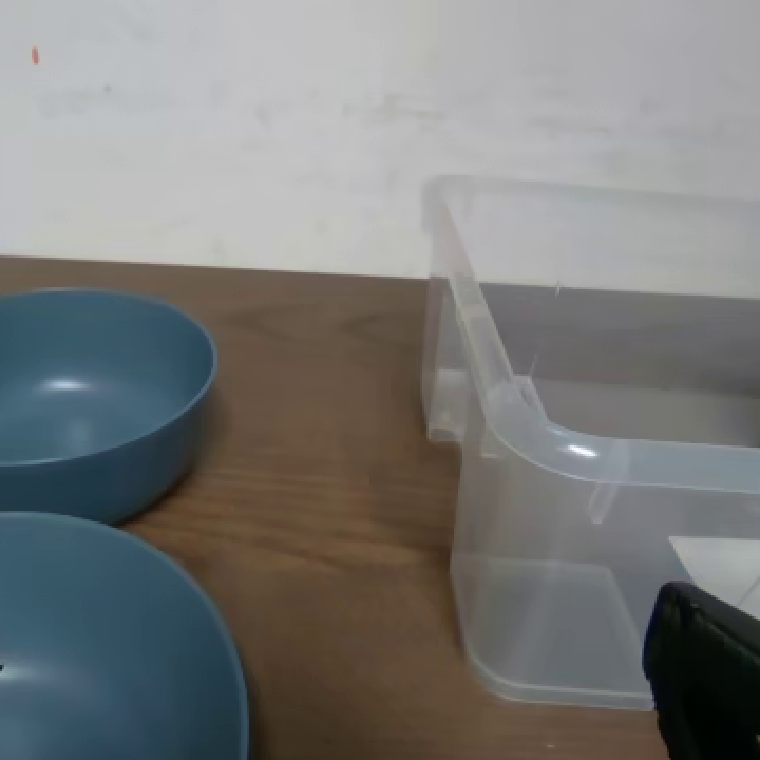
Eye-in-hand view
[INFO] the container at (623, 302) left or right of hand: right
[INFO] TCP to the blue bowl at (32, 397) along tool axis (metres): 0.285
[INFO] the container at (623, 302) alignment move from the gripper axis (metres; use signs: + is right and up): (0.204, -0.076)
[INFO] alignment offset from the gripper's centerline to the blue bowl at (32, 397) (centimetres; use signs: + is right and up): (-16.1, -11.3)
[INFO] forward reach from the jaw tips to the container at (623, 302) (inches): 13.7
